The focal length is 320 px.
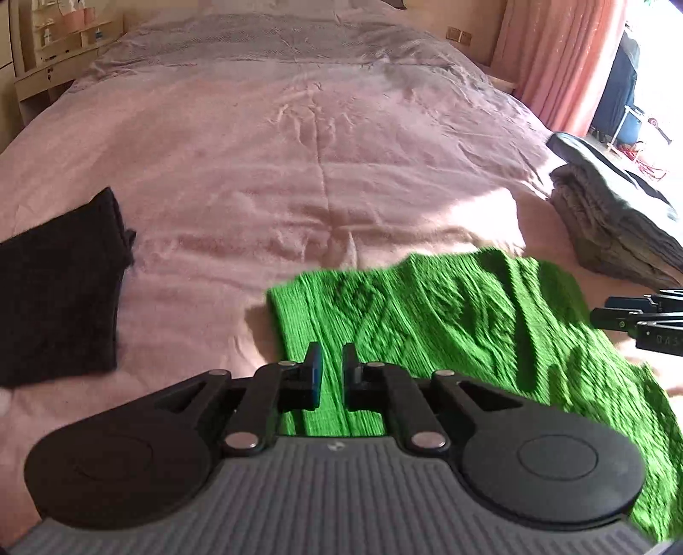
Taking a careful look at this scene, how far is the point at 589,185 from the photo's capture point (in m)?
0.31

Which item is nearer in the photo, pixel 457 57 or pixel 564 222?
pixel 564 222

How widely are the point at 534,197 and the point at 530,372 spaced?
0.34 m

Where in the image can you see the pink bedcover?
(299, 150)

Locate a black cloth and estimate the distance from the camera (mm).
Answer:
(60, 295), 193 mm

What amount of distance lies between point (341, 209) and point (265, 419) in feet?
0.90

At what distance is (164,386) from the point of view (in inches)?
7.14

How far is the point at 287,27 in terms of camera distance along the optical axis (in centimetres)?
82.5

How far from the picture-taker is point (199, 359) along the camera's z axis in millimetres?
199

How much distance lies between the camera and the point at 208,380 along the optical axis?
0.09 m

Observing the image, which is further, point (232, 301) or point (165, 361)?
point (232, 301)

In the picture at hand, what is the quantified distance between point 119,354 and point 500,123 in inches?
30.59

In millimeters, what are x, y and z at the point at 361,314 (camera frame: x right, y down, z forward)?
(18, 27, 239)

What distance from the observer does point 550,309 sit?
264 mm

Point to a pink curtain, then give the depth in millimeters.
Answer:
[564, 60], 870 millimeters

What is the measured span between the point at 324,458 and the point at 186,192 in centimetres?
32.2

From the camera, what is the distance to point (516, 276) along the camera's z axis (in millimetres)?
281

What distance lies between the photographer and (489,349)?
0.23 metres

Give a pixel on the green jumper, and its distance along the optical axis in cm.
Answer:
(448, 325), 24.0 cm

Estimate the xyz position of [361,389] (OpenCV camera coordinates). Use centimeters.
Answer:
(0.8, 3.5, 9.8)

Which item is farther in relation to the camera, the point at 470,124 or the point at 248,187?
the point at 470,124
